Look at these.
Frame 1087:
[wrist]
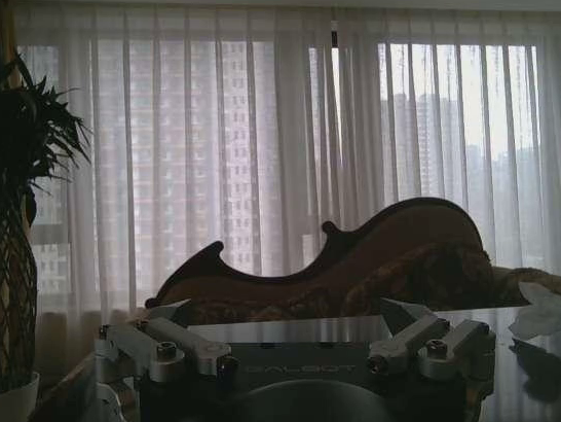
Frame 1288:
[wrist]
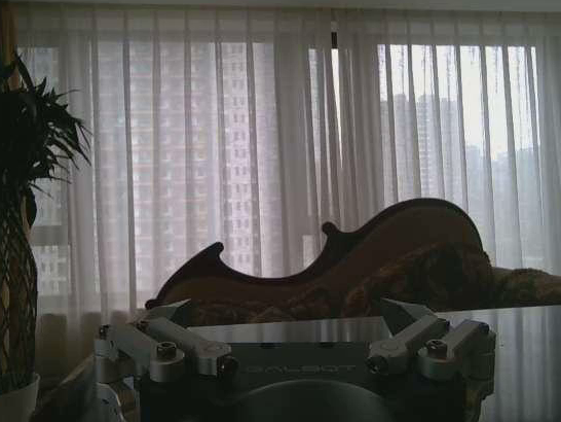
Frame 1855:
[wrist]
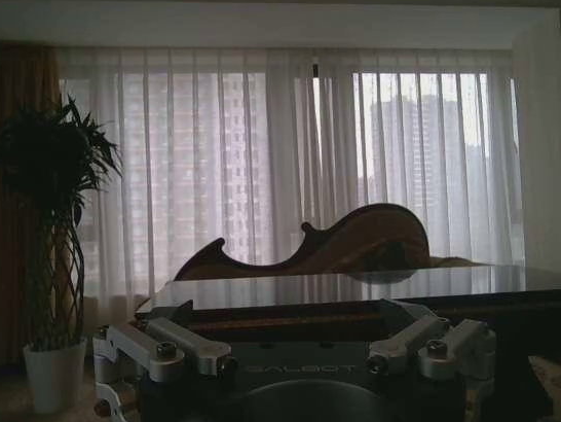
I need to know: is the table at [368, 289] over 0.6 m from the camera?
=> yes
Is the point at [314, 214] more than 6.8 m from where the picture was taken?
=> no
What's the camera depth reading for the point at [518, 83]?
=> approx. 2.8 m
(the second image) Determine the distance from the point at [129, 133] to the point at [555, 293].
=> approx. 2.3 m
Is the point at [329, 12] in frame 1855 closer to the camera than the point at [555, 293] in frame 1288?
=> no
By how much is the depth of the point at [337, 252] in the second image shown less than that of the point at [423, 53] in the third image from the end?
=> 0.7 m
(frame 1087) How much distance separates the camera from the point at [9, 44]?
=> approx. 2.2 m
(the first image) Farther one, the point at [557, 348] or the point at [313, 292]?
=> the point at [313, 292]
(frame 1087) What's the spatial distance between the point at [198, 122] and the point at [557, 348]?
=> approx. 2.3 m
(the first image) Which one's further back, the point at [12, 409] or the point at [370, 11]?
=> the point at [370, 11]
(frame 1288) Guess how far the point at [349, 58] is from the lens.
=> approx. 2.7 m
